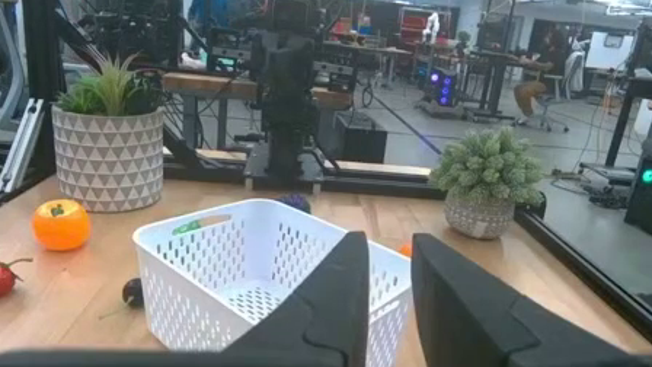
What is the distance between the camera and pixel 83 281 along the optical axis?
45.4cm

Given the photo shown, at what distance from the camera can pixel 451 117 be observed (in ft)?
16.33

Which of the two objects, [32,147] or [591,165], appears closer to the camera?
[32,147]

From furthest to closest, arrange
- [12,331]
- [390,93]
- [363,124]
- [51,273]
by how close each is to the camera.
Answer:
[390,93], [363,124], [51,273], [12,331]

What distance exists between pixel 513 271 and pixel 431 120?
4424 mm

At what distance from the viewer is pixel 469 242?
637 mm

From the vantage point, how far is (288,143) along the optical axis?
75.3cm

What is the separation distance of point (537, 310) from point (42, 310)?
44.1cm

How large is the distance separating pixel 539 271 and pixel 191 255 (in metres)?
0.41

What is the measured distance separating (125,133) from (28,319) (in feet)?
0.86

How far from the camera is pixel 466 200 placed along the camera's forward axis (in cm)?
62.1

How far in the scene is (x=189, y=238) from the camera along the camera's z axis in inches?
16.41

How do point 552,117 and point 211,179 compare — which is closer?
point 211,179

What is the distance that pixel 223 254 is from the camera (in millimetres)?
449

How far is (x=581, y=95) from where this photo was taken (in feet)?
15.62

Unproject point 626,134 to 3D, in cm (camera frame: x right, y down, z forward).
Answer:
(280.9, -45.6, 429.8)

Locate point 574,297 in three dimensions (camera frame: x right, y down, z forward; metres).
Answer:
(0.276, 0.127, 0.514)

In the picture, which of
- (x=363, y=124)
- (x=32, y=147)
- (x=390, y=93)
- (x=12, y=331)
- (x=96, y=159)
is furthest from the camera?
(x=390, y=93)

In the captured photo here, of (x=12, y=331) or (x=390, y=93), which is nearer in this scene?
(x=12, y=331)

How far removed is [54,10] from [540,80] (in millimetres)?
5023

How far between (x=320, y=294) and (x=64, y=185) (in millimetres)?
629

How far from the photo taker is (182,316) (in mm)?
336

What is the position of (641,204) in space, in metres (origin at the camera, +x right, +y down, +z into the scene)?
(2.331, 0.156, 3.399)
